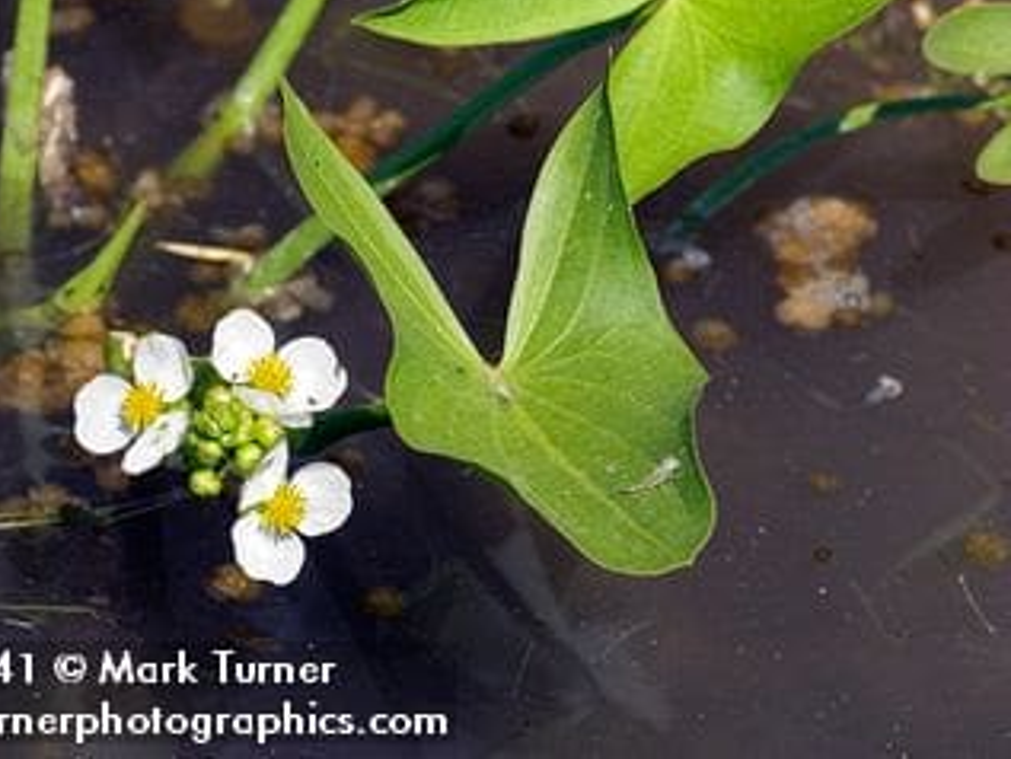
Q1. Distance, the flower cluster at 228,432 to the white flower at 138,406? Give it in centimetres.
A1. ~1.7 cm.

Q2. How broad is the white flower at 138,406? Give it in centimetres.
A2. ~2.4 cm.

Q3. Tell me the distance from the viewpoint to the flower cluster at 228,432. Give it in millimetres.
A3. ~777 mm.

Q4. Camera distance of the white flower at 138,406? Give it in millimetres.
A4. ~781 mm.

